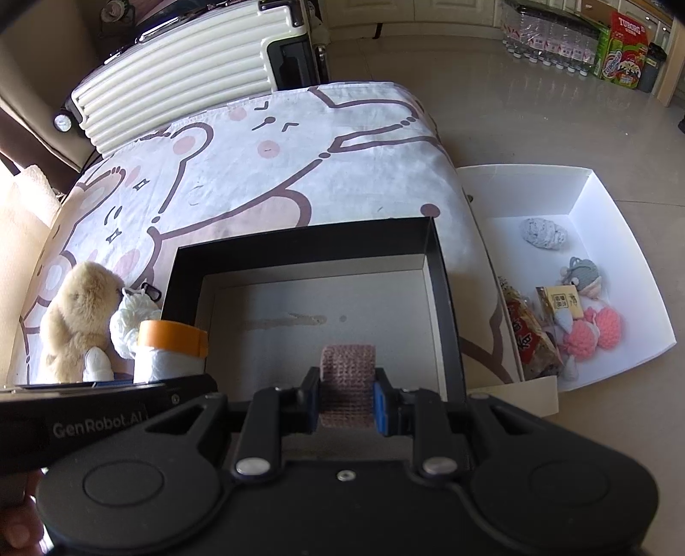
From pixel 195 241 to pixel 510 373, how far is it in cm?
33.9

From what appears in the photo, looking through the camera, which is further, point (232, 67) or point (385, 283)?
point (232, 67)

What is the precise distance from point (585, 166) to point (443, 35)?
90.6 cm

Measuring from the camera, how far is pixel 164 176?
398 mm

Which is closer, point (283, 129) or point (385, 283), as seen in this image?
point (385, 283)

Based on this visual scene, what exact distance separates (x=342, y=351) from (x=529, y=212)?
48.5 cm

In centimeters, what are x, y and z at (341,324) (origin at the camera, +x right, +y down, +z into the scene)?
(-0.6, 2.3, 25.5)

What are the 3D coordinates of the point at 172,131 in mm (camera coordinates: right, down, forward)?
(-315, -293, 448)

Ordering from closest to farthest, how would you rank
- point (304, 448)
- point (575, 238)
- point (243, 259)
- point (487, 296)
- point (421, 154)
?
point (304, 448), point (243, 259), point (487, 296), point (421, 154), point (575, 238)

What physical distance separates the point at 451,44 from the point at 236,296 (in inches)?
50.11

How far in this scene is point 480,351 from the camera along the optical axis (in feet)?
0.790

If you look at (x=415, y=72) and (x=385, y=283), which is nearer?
(x=385, y=283)

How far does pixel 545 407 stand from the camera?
0.210 m

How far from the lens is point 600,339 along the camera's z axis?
0.347 metres

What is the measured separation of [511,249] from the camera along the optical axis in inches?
17.65

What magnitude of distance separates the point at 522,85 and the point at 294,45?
768mm

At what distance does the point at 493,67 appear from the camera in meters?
0.795

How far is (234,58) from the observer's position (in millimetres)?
384

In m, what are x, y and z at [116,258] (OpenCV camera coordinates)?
(-0.304, -0.049, 0.333)

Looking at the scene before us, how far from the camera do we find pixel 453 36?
95.3 centimetres

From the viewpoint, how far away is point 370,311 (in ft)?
0.846

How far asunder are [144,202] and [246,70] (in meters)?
0.271

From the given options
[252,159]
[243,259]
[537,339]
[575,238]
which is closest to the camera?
[243,259]
